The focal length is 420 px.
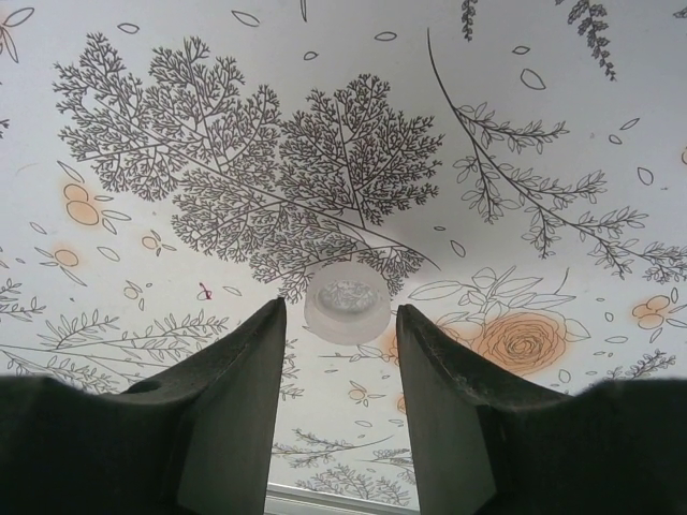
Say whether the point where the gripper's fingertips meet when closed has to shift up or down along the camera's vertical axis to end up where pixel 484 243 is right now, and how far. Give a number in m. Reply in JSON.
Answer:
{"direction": "up", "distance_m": 0.024}

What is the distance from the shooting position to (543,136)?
12.9cm

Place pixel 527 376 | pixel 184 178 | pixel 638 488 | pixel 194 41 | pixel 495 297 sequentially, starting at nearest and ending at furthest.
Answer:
pixel 638 488, pixel 194 41, pixel 184 178, pixel 495 297, pixel 527 376

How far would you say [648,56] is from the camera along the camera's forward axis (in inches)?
4.54

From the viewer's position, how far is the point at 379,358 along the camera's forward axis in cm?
18.7

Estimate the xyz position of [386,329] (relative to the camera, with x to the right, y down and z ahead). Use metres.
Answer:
(0.017, 0.031, 0.177)

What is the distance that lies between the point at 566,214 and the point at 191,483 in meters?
0.14

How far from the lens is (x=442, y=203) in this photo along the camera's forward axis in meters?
0.14

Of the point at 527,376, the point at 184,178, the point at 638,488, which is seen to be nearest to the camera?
the point at 638,488

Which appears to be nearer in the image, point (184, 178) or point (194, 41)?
point (194, 41)

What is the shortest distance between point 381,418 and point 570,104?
6.39 inches

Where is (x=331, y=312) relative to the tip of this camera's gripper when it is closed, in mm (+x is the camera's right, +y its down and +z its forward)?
(-4, 3, 17)

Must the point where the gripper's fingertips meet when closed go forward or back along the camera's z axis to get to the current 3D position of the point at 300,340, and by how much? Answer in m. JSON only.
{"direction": "forward", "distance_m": 0.034}

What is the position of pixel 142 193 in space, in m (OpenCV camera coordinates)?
(-0.070, -0.021, 0.145)

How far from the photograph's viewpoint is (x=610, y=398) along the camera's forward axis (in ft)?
0.11

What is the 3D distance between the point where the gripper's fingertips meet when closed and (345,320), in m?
0.02

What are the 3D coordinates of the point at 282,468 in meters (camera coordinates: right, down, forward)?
(-0.036, 0.123, 0.242)

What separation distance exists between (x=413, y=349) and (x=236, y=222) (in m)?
0.08

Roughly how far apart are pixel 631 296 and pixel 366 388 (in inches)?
4.63

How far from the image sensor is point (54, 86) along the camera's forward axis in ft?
0.41

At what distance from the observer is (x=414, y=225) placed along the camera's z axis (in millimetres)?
148

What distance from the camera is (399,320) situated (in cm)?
13.8

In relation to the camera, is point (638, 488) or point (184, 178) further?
point (184, 178)

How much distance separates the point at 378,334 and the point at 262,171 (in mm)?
80

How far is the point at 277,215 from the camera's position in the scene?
14.8cm

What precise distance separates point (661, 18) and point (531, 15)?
34 millimetres

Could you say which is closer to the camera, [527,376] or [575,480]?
[575,480]
